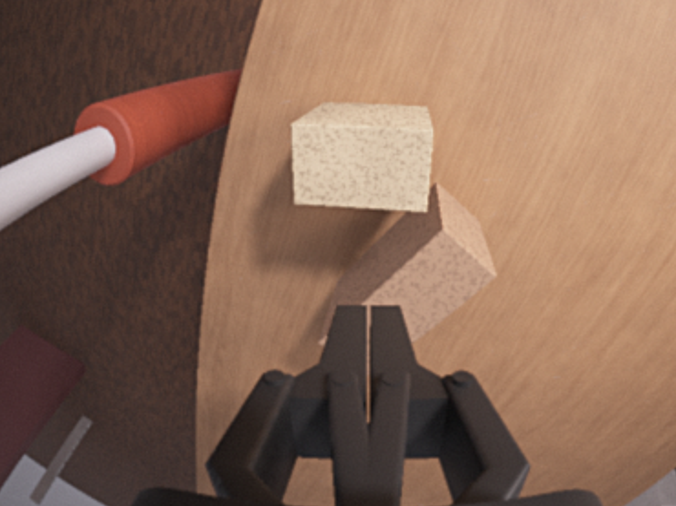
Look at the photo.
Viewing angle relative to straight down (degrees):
31°
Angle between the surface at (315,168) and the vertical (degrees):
90°
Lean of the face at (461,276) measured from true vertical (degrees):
90°
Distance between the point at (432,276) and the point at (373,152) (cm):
9.7 centimeters
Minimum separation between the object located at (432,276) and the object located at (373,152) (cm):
1.7 centimeters
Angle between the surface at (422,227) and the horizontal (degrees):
90°
